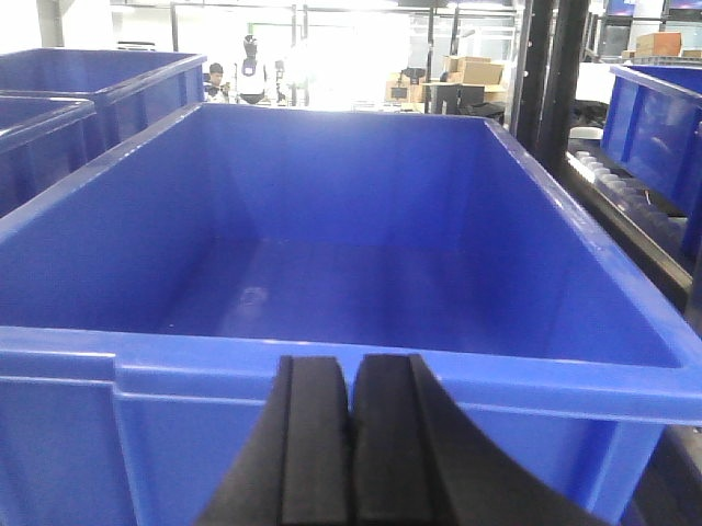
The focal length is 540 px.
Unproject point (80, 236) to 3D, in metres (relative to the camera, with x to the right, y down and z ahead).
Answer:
(-0.182, -0.006, 0.370)

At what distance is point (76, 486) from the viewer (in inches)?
9.62

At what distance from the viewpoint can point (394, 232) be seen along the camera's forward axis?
68.2 cm

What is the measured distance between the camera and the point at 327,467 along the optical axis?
3.03 inches

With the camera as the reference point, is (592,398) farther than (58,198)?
No

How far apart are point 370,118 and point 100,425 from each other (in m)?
0.482

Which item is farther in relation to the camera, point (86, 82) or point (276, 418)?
point (86, 82)

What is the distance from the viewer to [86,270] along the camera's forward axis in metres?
0.378

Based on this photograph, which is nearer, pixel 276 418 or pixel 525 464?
pixel 276 418

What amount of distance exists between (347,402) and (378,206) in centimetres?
58.3

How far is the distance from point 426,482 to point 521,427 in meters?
0.166

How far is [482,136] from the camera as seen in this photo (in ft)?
2.044

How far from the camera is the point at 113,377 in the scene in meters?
0.213

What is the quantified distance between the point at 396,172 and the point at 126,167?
32.0 cm

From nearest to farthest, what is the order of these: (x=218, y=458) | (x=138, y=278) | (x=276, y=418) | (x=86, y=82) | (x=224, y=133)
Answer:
(x=276, y=418) < (x=218, y=458) < (x=138, y=278) < (x=224, y=133) < (x=86, y=82)

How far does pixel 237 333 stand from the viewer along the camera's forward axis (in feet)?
1.648

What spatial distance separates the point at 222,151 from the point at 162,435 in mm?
465

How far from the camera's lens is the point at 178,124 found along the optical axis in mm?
554

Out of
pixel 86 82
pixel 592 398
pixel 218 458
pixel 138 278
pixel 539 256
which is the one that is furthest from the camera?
pixel 86 82

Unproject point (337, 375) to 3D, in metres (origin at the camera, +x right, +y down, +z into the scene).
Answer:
(-0.002, 0.024, 0.100)

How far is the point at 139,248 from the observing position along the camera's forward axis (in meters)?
0.463

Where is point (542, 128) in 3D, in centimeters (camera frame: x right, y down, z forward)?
(32.7, -19.9, 93.4)

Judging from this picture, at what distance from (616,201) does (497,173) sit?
40.6 centimetres
